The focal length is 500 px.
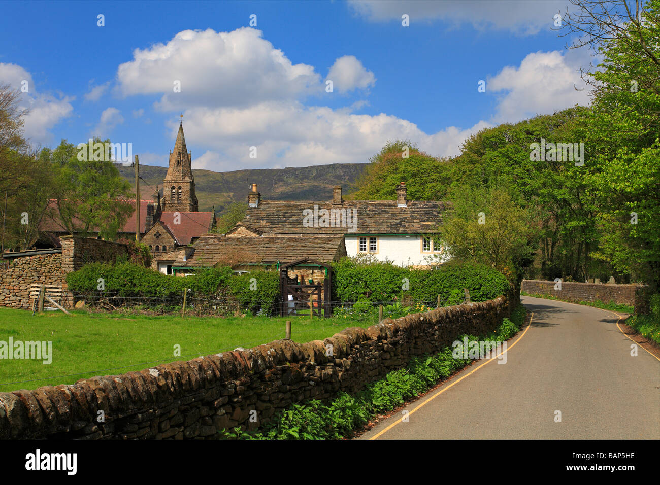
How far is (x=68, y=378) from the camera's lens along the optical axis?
9.30m

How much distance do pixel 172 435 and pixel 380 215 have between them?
4267 cm

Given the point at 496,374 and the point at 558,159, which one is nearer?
the point at 496,374

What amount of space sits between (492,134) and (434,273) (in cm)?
3436

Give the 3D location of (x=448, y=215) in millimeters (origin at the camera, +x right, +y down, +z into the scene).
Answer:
(8141, -1830, 34625)

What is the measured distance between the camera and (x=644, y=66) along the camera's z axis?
17547 mm

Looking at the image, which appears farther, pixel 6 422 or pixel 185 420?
pixel 185 420

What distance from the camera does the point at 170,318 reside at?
21797mm

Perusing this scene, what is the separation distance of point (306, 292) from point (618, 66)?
18.7 metres

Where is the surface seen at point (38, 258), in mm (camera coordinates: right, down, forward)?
(-15031, 850, 25984)

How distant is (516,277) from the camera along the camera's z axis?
31.9 m

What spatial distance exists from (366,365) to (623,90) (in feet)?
59.7

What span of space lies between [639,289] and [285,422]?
28.0 meters

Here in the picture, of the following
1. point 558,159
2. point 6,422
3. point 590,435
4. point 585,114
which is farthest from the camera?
point 558,159

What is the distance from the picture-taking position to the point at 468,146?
2435 inches

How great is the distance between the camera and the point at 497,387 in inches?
489

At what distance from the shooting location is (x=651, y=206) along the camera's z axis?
20641 millimetres

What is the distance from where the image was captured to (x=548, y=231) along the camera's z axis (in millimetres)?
50906

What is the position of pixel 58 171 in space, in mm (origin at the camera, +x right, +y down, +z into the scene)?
(-26774, -6975, 49656)

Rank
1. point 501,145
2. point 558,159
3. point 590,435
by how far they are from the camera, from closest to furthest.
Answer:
1. point 590,435
2. point 558,159
3. point 501,145

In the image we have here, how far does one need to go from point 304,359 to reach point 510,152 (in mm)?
48302

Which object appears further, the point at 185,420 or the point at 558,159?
the point at 558,159

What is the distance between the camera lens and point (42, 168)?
1795 inches
